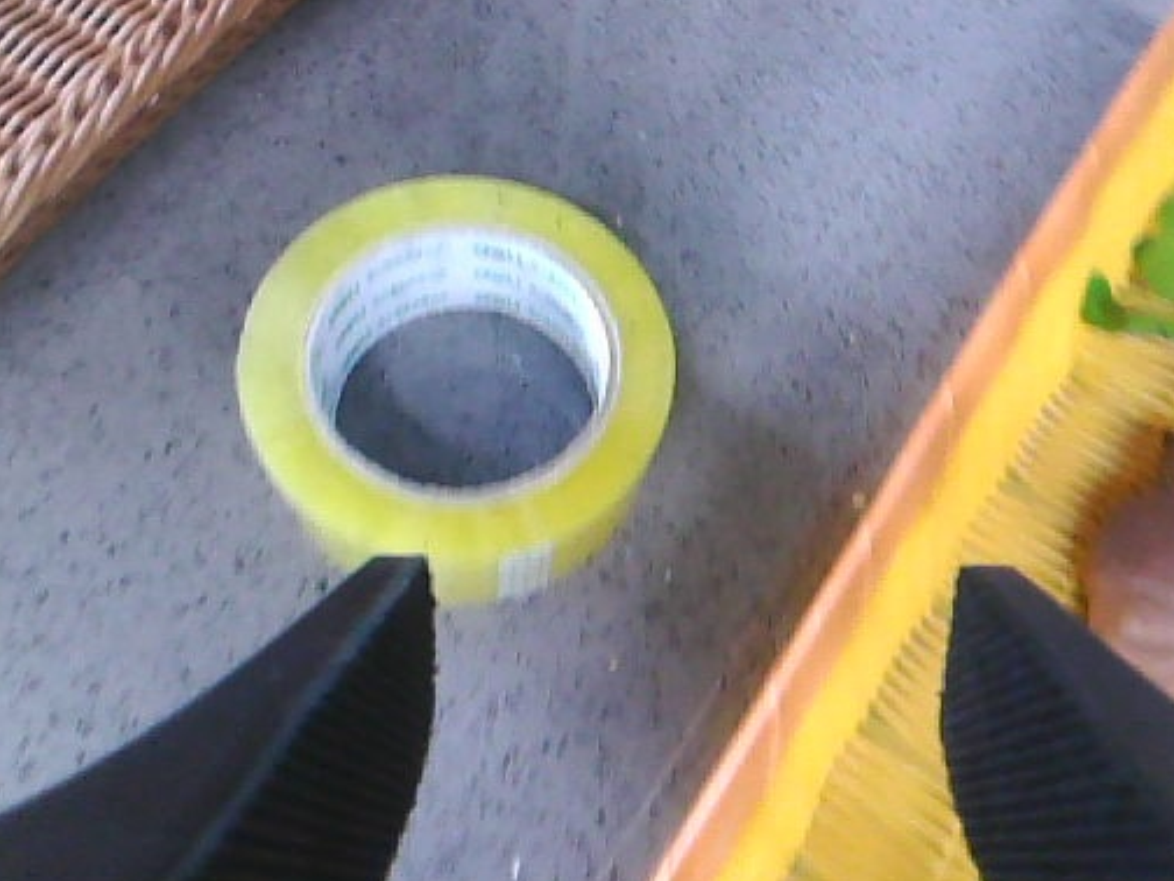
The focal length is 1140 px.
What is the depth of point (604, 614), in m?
0.325
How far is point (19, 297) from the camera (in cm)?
32.7
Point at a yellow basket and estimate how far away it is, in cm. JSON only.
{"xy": [823, 844], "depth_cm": 29.4}
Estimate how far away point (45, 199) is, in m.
0.311
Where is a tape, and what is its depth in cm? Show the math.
Position in the image: (413, 250)
Edge pixels: (250, 307), (650, 454)
Span in the image = √((650 − 250)² + (454 − 307)²) = 426 px
Physical span ≈ 10.9 cm
Distance from the camera = focal length × physical span / span in the image = 1140 × 10.9 / 426 = 29.2 cm
